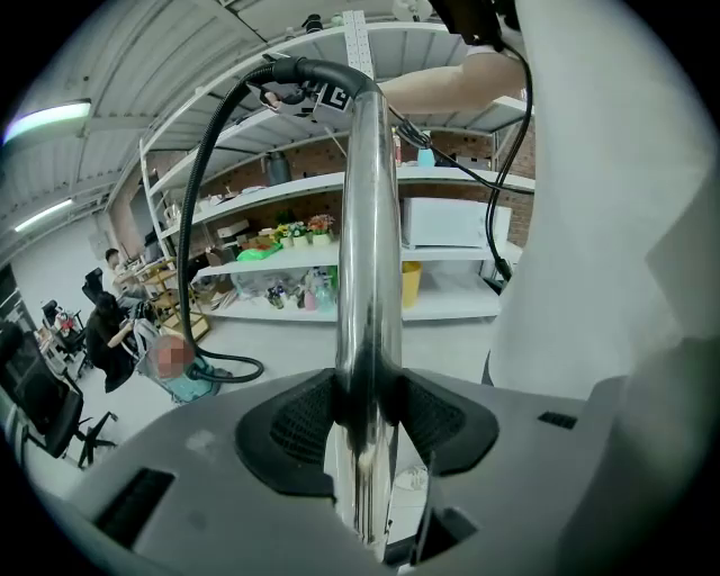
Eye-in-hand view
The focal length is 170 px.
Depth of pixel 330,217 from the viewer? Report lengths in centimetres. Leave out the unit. 123
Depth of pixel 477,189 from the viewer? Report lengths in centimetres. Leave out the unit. 115
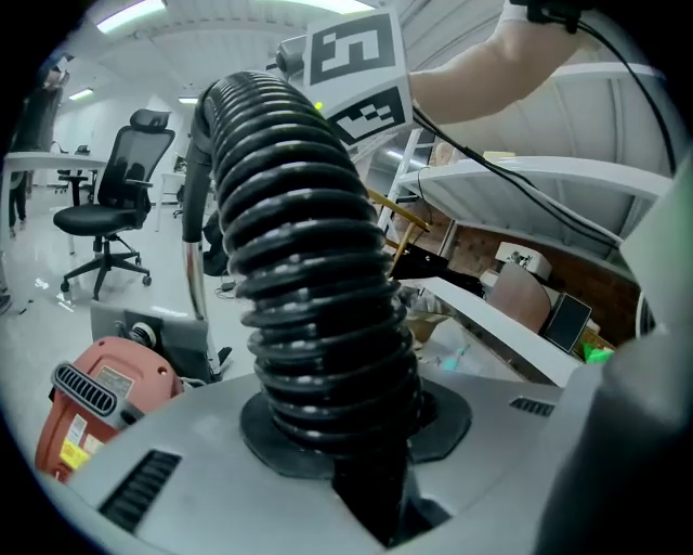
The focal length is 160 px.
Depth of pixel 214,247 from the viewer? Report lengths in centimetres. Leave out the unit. 114
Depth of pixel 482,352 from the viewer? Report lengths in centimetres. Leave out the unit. 73
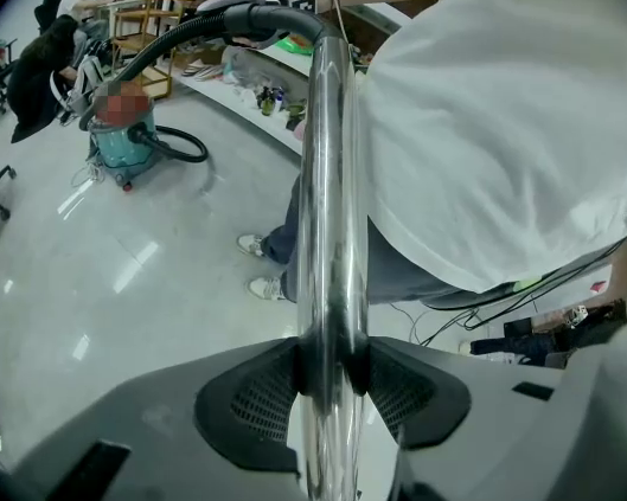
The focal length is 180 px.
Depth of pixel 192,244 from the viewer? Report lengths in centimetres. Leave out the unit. 74
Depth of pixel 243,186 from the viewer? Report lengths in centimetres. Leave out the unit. 97
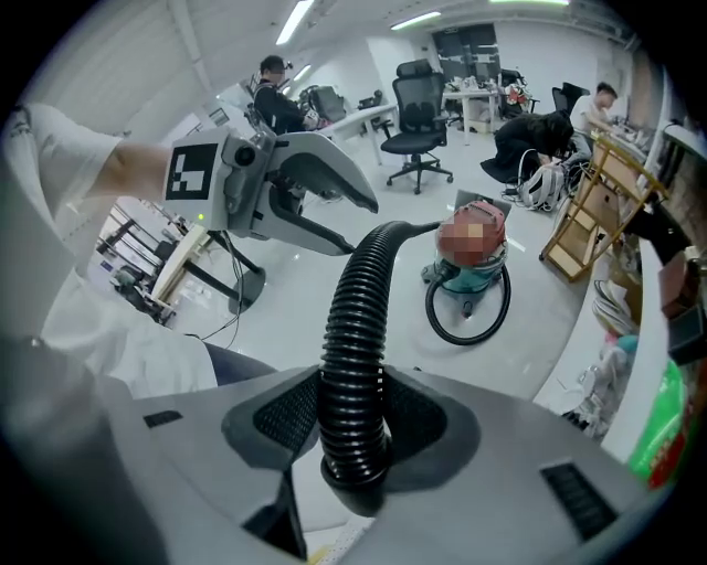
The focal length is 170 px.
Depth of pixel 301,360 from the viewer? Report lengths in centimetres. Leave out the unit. 98
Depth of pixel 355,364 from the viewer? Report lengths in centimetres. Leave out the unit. 9
